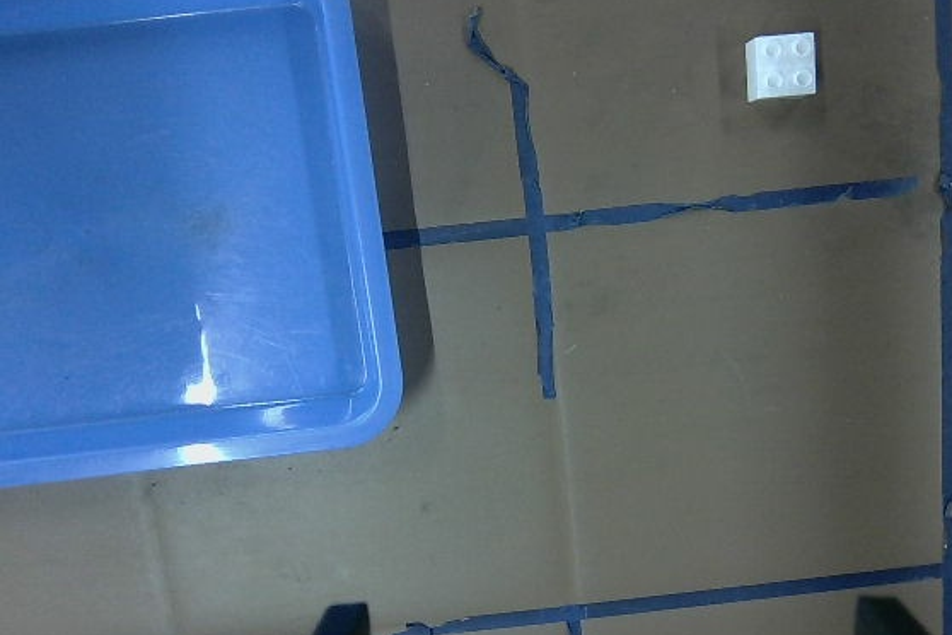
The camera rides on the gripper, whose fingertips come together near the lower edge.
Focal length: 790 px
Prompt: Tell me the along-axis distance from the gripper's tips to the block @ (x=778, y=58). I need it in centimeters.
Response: 28.0 cm

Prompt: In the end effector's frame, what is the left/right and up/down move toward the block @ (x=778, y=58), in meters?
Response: Right: 0.108 m, up: 0.172 m

